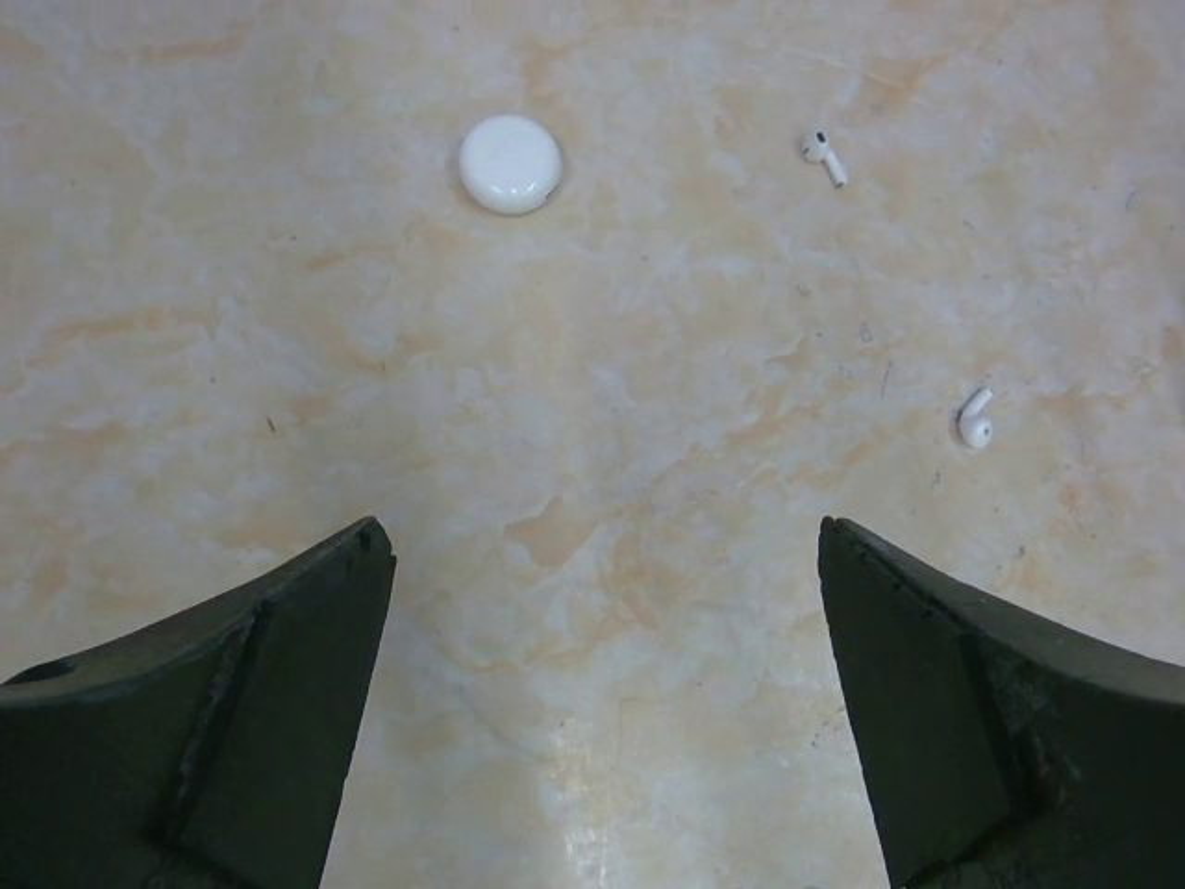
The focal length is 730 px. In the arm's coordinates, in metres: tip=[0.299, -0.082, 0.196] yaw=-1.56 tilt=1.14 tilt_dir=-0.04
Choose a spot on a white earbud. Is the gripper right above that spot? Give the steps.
White earbud: pixel (972, 426)
Spot straight below the gripper: (571, 597)
Offset right in the picture ≈ 0.196 m
Offset up in the picture ≈ 0.082 m
Picture right, in the arm's axes = (cos(yaw), sin(yaw)) = (cos(-1.56), sin(-1.56)) = (0.011, -1.000)
Picture up, in the arm's axes = (-sin(yaw), cos(yaw)) = (1.000, 0.011)
Move = offset right × picture right + offset up × picture up = 0.196 × (0.011, -1.000) + 0.082 × (1.000, 0.011) = (0.084, -0.195) m
New position = tip + move = (0.299, -0.082) + (0.084, -0.195) = (0.383, -0.277) m
Length of the move = √(0.084² + (-0.195)²) = 0.212 m
Lined up (within 0.02 m)? 0.212 ≥ 0.02, so no
